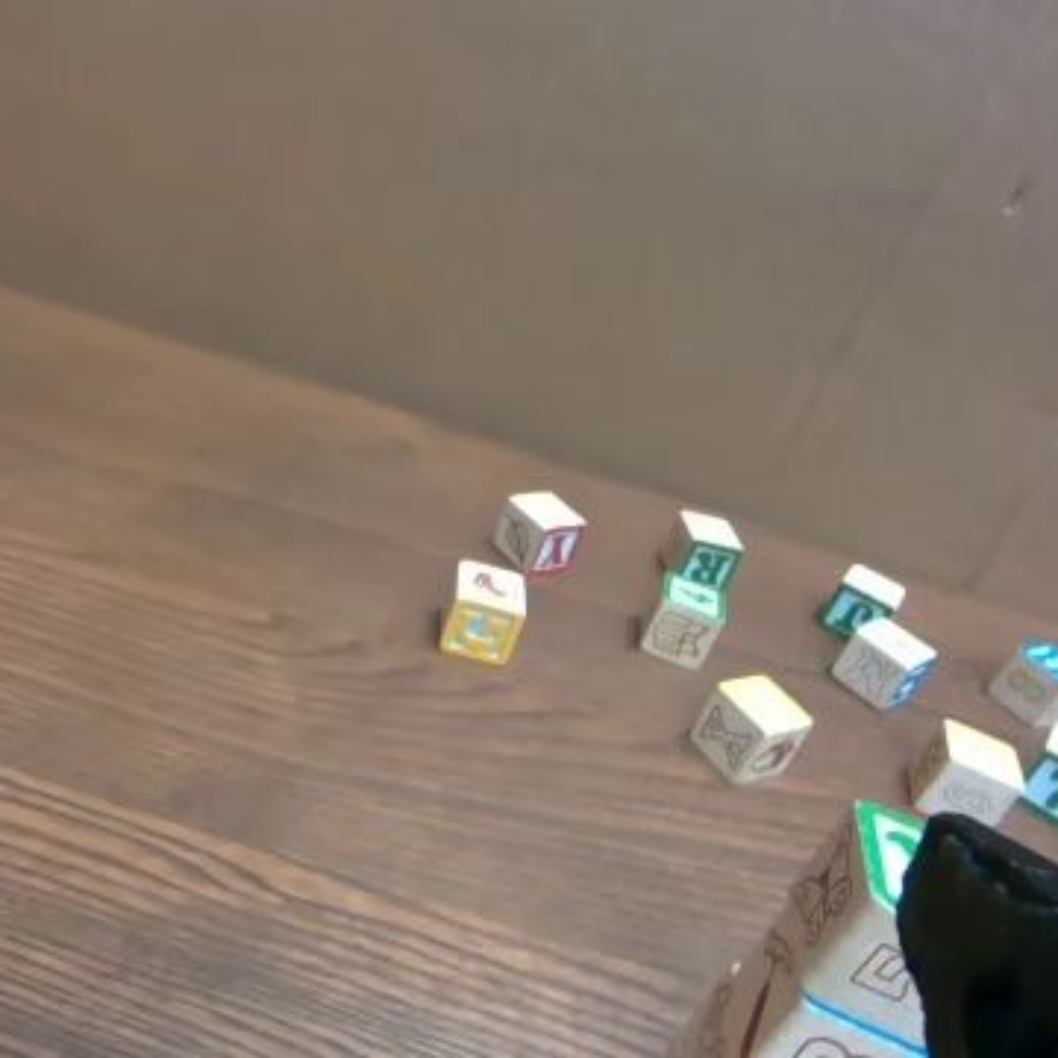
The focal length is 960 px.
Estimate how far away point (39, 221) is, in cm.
64.0
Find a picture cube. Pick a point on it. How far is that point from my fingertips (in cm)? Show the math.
Where the fingertips would meet: pixel (382, 868), depth ≈ 9.5 cm
Picture cube: pixel (750, 733), depth ≈ 38.1 cm
Forward = object depth − fingertip depth = 38.1 − 9.5 = 28.6 cm
Right of the fingertips ≈ 14.5 cm
Down from the fingertips ≈ 4.8 cm
Distance = √(forward² + right² + down²) = √(28.6² + 14.5² + 4.8²) = 32.4 cm
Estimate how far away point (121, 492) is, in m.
0.456
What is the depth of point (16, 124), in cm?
61.4
